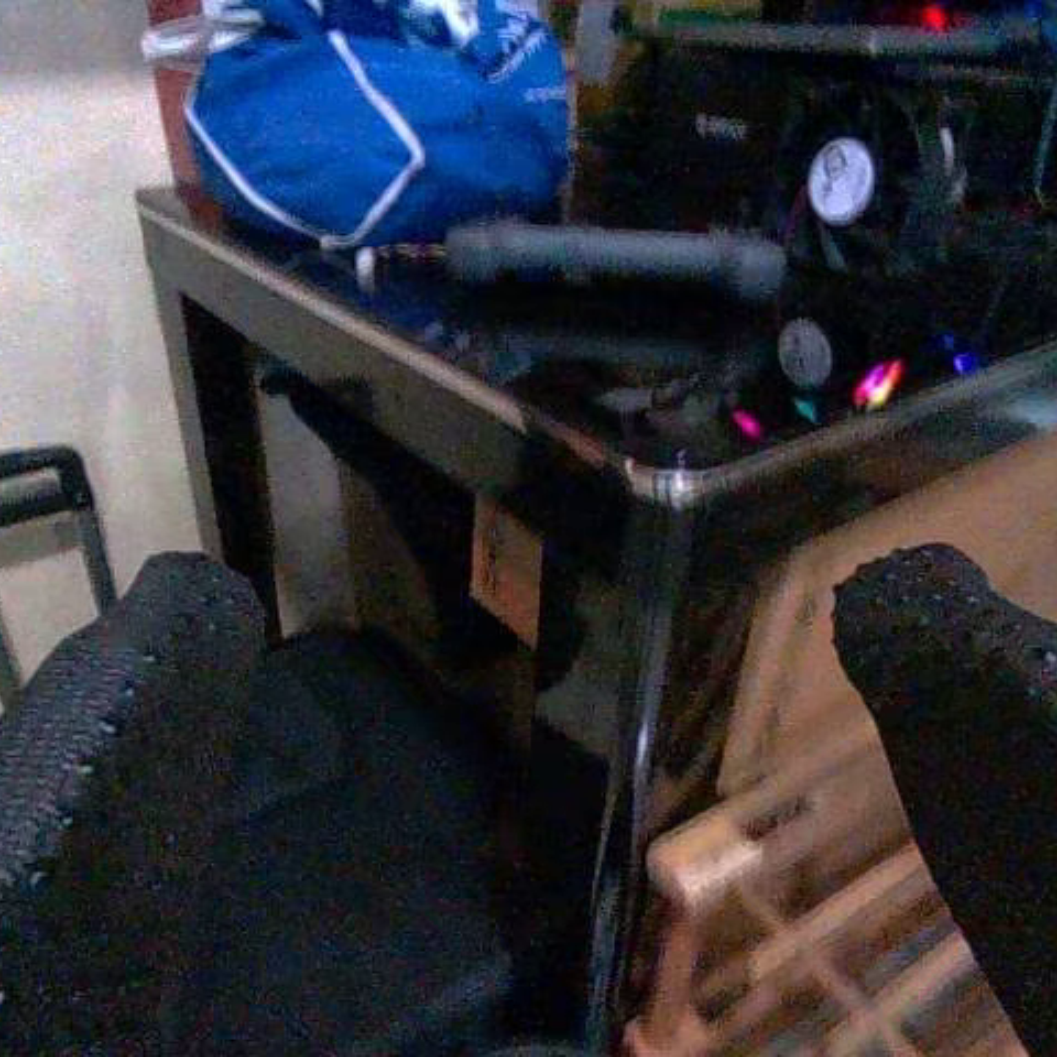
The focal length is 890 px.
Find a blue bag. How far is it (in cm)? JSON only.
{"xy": [351, 122], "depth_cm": 58.5}
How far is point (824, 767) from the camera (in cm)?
49.8
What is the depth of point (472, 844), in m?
0.711
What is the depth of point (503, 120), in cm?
61.8
